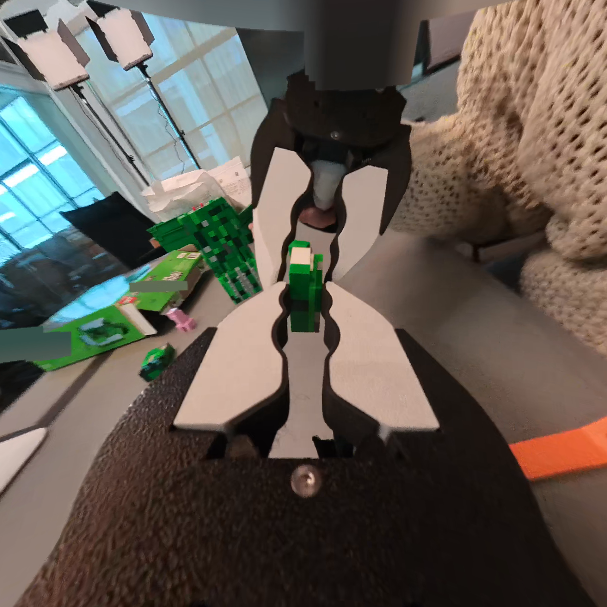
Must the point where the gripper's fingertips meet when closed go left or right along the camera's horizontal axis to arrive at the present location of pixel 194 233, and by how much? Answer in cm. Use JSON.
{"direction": "left", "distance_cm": 15.3}

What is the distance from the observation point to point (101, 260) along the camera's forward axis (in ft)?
11.321

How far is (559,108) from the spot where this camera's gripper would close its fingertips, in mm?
185

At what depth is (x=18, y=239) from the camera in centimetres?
379.6

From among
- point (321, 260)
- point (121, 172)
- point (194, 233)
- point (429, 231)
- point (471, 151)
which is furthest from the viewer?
point (121, 172)

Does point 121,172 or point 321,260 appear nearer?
point 321,260

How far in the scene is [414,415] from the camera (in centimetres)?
6.6

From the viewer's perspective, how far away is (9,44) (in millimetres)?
1298

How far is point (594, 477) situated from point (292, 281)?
16.3cm

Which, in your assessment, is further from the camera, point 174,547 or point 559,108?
point 559,108

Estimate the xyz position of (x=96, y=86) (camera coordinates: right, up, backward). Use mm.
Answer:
(-2739, 2872, -3365)

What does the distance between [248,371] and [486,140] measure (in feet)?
0.986

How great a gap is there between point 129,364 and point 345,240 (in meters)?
0.406

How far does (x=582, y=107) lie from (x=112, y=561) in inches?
10.01

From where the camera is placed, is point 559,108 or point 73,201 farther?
point 73,201

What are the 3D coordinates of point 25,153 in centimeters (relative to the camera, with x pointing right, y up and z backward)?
(-383.8, 206.4, -351.1)

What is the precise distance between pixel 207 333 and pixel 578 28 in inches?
9.68

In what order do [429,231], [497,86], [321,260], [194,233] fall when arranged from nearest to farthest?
[321,260] → [497,86] → [429,231] → [194,233]

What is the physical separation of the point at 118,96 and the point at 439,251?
494.2 centimetres

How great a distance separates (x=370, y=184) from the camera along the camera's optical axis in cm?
15.2

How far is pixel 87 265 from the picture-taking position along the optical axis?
3312 mm

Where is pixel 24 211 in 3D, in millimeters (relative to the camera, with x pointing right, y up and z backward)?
(-4198, 1385, -3827)

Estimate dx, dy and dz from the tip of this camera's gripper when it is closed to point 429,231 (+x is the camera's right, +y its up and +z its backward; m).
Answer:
(0.142, 0.073, -0.145)

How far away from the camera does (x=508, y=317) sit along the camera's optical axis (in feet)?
0.643

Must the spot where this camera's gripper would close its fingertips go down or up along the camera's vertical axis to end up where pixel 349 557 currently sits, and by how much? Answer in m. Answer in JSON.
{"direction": "down", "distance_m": 0.050}

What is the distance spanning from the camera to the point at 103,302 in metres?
0.445

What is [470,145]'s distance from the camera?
0.806ft
